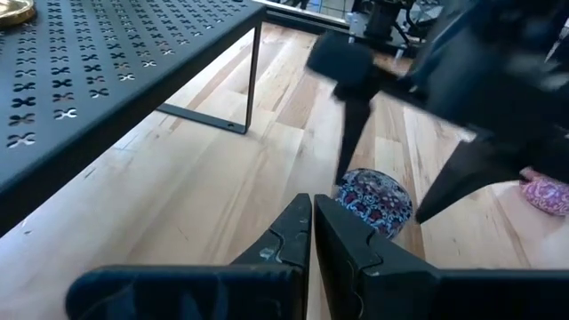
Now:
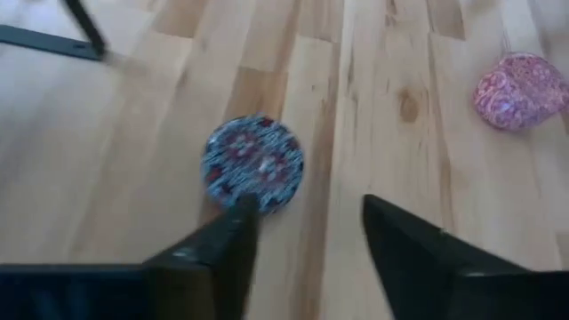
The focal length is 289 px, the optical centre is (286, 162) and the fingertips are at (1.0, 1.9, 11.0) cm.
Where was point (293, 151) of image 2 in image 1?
[402, 193]
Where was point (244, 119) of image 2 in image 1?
[363, 170]
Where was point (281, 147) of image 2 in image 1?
[394, 188]
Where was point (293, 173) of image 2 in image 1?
[406, 206]
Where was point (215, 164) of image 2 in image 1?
[351, 191]
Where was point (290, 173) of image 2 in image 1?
[404, 205]
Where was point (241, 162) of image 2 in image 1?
[369, 192]
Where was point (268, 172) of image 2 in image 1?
[390, 201]
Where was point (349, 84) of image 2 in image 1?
[420, 169]
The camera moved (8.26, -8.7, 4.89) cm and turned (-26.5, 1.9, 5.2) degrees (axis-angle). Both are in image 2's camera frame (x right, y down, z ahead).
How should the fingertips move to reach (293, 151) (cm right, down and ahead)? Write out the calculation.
Match in image 1: (402, 193)
Lens distortion: small
Without the rotation = (402, 193) rotated by (26.5, -1.9, -5.2) degrees = (395, 44)
Shift in y = 44 - 151 = -107 px
Pixels from centre = 44 - 162 = -118 px
Depth = (focal length · move down - pixels from centre · move ahead) / shift = (289 · (-8.7) - (-118) · 4.89) / (-107) = (-2514.3 - (-577.02)) / (-107) = -1937.28 / (-107) = 18.1 cm
Right of the camera = (x - centre x) · depth / focal length = (293 - 286) · 18.1 / 289 = 0.4 cm
Down from the camera = (y - centre y) · depth / focal length = (151 - 162) · 18.1 / 289 = -0.7 cm
From the fingertips = (right, down, depth) - fingertips = (0.4, -0.7, 18.1) - (1.0, 1.9, 11.0) = (-0.6, -2.6, 7.1) cm
Between the fingers? no
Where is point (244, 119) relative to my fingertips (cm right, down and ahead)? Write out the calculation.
Match in image 1: (363, 170)
Lens distortion: small
Without the rotation = (363, 170) rotated by (26.5, -1.9, -5.2) degrees = (354, 21)
Shift in x = 354 - 244 = 110 px
Pixels from centre = 354 - 286 = 68 px
Depth = (focal length · move right - pixels from centre · move ahead) / shift = (289 · 8.26 - 68 · 4.89) / 110 = (2387.14 - 332.52) / 110 = 2054.62 / 110 = 18.7 cm
Right of the camera = (x - centre x) · depth / focal length = (244 - 286) · 18.7 / 289 = -2.7 cm
Down from the camera = (y - centre y) · depth / focal length = (119 - 162) · 18.7 / 289 = -2.8 cm
From the fingertips = (right, down, depth) - fingertips = (-2.7, -2.8, 18.7) - (1.0, 1.9, 11.0) = (-3.7, -4.7, 7.7) cm
Between the fingers? no
